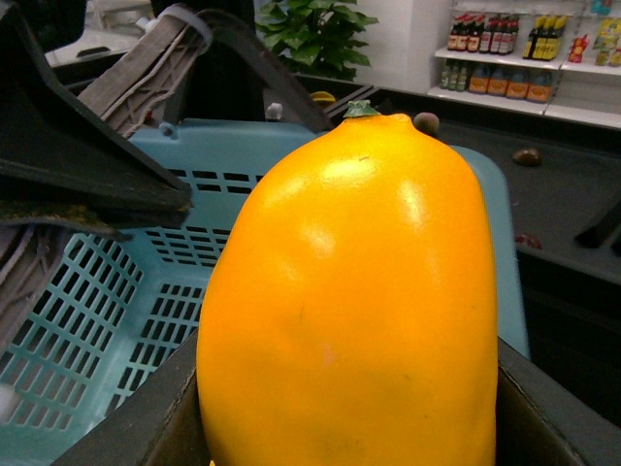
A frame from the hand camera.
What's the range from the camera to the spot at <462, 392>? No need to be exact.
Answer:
6 cm
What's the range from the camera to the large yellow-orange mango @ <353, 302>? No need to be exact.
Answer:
6 cm
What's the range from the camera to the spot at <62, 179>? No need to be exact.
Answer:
12 cm
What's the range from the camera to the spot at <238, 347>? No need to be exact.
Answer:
7 cm
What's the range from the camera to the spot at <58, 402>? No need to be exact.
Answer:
35 cm
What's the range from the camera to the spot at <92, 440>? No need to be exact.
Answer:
6 cm
